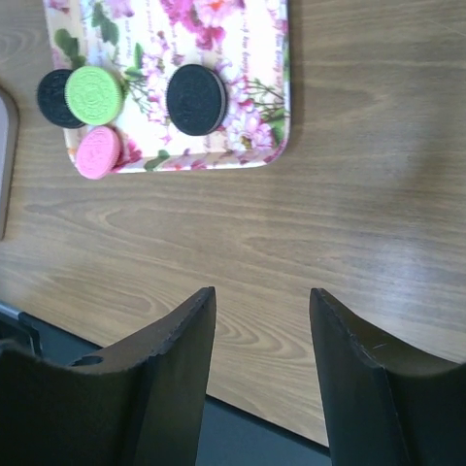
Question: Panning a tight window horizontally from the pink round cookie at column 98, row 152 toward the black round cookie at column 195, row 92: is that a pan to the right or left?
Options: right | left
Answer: right

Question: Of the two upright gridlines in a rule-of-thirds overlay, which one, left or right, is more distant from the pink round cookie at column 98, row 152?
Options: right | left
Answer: right

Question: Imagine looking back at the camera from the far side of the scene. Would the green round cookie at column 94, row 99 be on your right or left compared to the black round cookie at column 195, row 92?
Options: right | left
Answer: right

